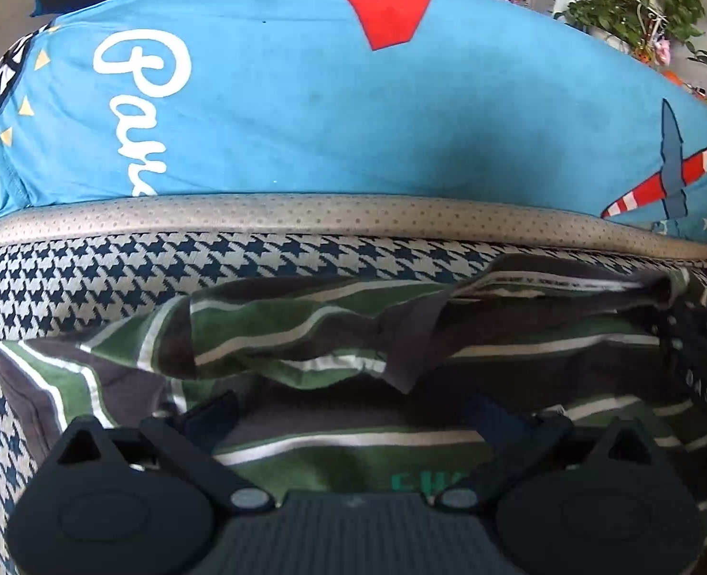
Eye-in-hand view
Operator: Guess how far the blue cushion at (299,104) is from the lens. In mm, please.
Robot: 213
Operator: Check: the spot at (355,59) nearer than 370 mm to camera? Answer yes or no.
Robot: Yes.
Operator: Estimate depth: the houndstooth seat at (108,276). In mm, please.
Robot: 200
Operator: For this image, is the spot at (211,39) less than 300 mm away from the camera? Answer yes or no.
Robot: Yes.
